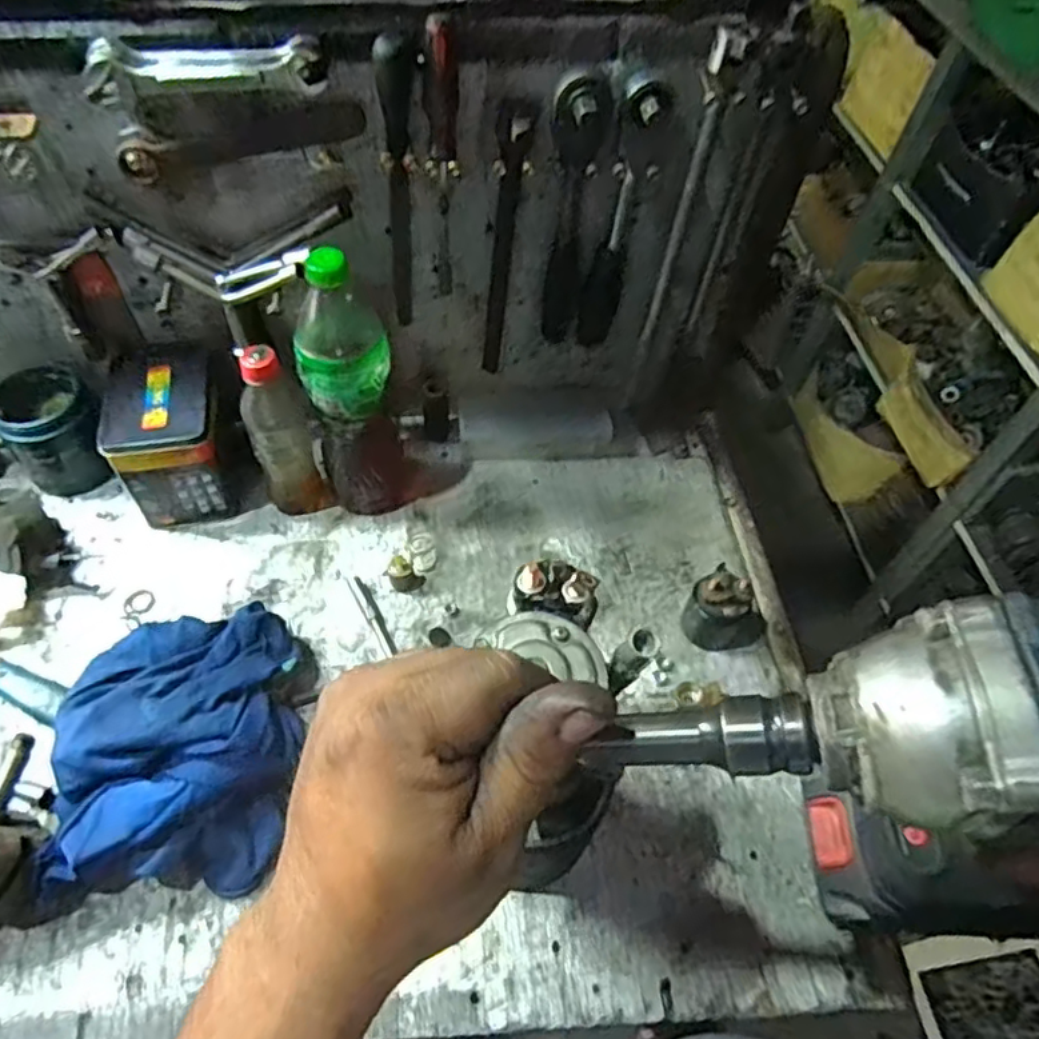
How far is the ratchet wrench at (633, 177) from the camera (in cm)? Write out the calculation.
Opposite edges: (653, 74), (589, 347)
Physical size across the line of sight: about 23.8 cm
Size in the image = sqrt((653 - 589)^2 + (347 - 74)^2) = 280 px
Focal length: about 750 px
Distance from the camera = focal length * physical size / size in the image = 750 * 23.8 / 280 = 63.8 cm
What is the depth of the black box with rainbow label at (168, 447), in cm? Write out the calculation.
Opposite edges: (149, 350), (179, 526)
Physical size across the line of sight: about 17.6 cm
Size in the image = sqrt((179 - 149)^2 + (526 - 350)^2) = 179 px
Distance from the camera = focal length * physical size / size in the image = 750 * 17.6 / 179 = 73.7 cm
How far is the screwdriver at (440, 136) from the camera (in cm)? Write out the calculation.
Opposite edges: (441, 11), (441, 294)
Physical size across the line of sight: about 22.4 cm
Size in the image = 294 - 11 = 283 px
Distance from the camera = focal length * physical size / size in the image = 750 * 22.4 / 283 = 59.4 cm
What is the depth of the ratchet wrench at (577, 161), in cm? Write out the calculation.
Opposite edges: (580, 70), (564, 341)
Physical size across the line of sight: about 22.9 cm
Size in the image = sqrt((580 - 564)^2 + (341 - 70)^2) = 271 px
Distance from the camera = focal length * physical size / size in the image = 750 * 22.9 / 271 = 63.4 cm
